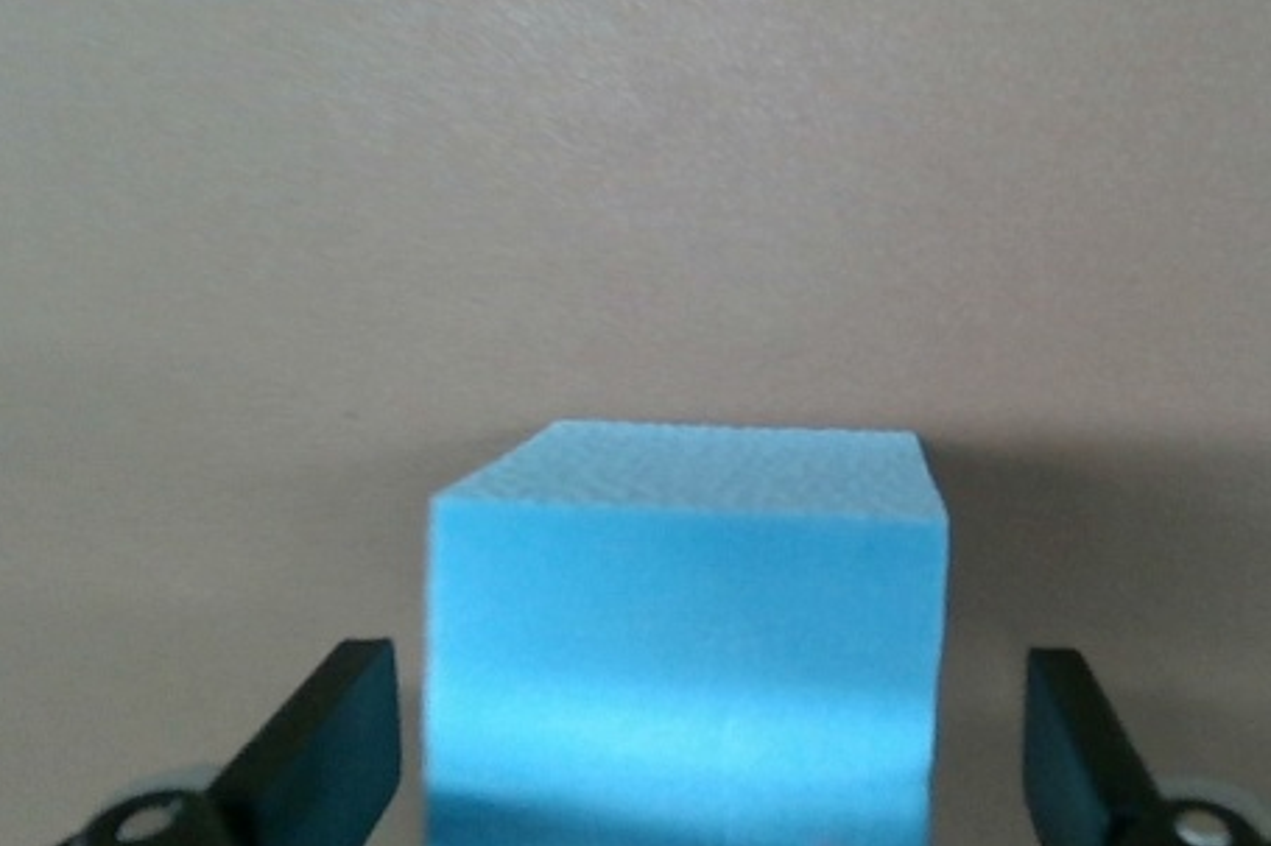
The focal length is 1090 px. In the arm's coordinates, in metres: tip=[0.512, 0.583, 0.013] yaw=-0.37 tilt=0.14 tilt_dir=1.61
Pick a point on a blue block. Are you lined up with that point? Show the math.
Blue block: at (688, 682)
Going straight down, the gripper lands at: (720, 671)
Error right in the image ≈ 0.001 m
Error up in the image ≈ 0.013 m
Image right, in the arm's axes = (cos(yaw), sin(yaw)) = (cos(-0.37), sin(-0.37)) = (0.932, -0.362)
Image up, in the arm's axes = (-sin(yaw), cos(yaw)) = (0.362, 0.932)
Move = error right × image right + error up × image up = 0.001 × (0.932, -0.362) + 0.013 × (0.362, 0.932) = (0.006, 0.012) m
Target = tip + move = (0.512, 0.583) + (0.006, 0.012) = (0.518, 0.595) m
Length of the move = √(0.006² + 0.012²) = 0.013 m
Lined up (within 0.02 m)? 0.013 < 0.02, so yes
